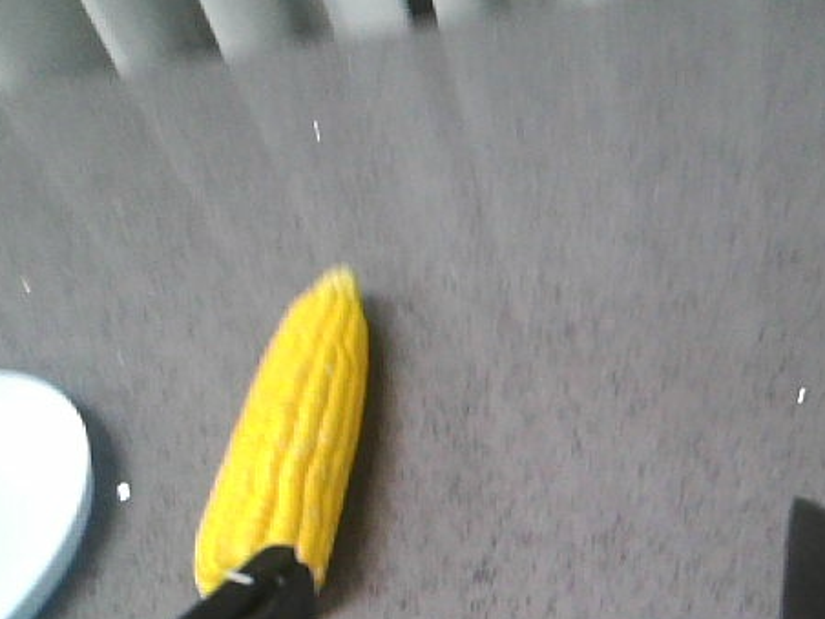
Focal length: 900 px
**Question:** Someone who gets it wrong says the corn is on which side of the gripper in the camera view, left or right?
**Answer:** right

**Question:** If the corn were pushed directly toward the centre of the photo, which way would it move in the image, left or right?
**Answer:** right

